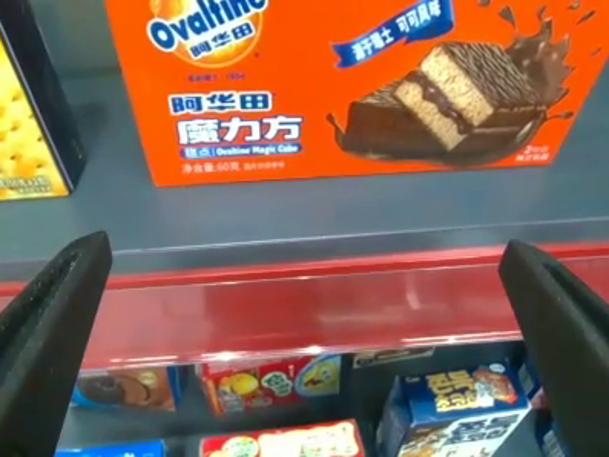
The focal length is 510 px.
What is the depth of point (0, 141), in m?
0.23
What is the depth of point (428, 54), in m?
0.21
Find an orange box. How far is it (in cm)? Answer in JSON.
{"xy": [371, 85], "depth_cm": 22.4}
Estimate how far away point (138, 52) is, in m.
0.20
